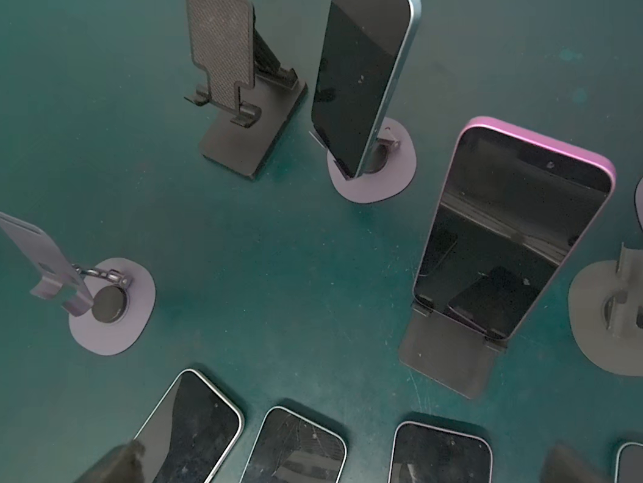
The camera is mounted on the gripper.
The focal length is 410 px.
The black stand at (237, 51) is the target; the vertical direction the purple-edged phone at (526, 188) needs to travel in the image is up.
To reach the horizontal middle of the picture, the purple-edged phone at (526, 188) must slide left.
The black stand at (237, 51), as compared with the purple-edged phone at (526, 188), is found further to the left in the image.
